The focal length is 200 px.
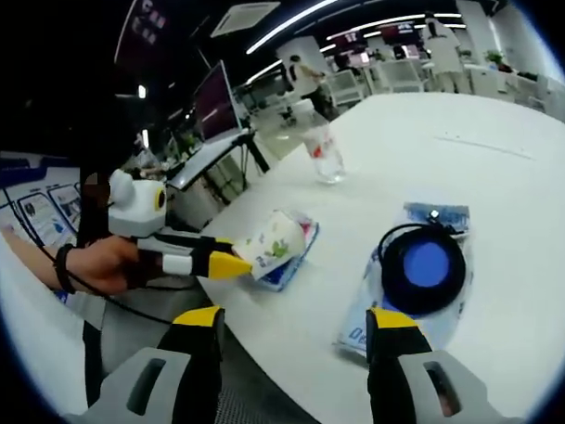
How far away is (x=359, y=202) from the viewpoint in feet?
1.051

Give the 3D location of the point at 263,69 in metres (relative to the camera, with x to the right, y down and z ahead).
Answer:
(-0.515, -3.548, 3.936)

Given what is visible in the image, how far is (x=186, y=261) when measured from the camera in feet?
0.592

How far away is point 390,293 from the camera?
0.169 meters

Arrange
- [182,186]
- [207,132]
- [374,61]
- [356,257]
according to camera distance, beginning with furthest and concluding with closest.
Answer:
[374,61], [207,132], [182,186], [356,257]

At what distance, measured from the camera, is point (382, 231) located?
0.825ft

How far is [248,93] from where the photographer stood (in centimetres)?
420.6

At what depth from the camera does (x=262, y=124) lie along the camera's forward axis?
426.1 centimetres

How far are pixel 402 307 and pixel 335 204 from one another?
22.2cm

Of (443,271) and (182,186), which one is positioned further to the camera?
(182,186)

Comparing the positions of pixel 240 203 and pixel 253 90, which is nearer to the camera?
pixel 240 203

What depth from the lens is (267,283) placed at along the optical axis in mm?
265

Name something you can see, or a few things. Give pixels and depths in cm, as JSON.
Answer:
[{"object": "round black case", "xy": [422, 269], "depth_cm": 16.8}]

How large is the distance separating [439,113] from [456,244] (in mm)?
565

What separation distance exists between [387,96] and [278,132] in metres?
3.548

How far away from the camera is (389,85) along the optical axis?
6.304 ft

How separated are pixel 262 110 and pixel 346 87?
7.964 feet

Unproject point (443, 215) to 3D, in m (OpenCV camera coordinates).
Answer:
(0.205, 0.003, 0.191)
